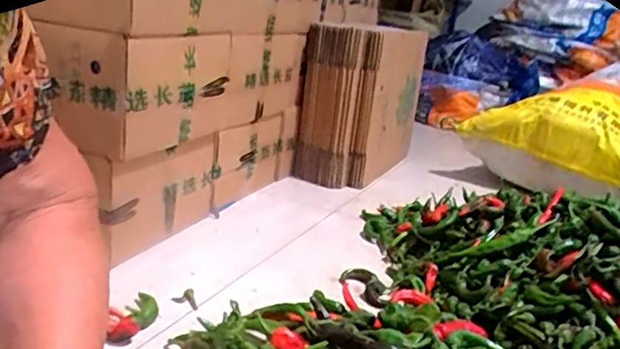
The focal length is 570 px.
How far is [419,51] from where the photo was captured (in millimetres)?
1733

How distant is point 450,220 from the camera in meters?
1.056

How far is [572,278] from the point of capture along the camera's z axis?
0.799m

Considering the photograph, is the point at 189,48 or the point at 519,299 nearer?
the point at 519,299

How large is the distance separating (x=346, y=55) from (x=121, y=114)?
2.215 feet

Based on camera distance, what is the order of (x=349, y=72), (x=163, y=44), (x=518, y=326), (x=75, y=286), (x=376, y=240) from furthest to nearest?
(x=349, y=72)
(x=376, y=240)
(x=163, y=44)
(x=518, y=326)
(x=75, y=286)

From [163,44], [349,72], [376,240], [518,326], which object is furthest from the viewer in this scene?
[349,72]

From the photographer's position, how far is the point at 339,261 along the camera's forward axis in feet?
3.501

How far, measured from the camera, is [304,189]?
1.401 meters

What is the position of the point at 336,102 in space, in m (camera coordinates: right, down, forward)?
(0.064, -0.176, 1.385)

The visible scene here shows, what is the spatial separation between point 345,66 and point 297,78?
121 mm

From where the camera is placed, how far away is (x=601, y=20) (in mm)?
2084

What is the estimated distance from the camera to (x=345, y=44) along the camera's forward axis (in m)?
1.346

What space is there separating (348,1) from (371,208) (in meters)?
0.581

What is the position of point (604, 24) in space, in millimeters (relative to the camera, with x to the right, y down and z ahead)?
(1084, -555, 2093)

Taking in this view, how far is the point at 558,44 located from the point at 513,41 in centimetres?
25.2

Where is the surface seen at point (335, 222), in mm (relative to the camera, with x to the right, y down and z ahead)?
(57, 106, 1257)

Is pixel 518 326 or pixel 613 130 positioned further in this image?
pixel 613 130

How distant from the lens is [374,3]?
5.602 feet

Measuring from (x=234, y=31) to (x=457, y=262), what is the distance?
0.562 metres

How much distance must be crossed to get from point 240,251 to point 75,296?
744 mm

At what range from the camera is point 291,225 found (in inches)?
48.68

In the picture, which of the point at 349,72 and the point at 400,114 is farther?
the point at 400,114
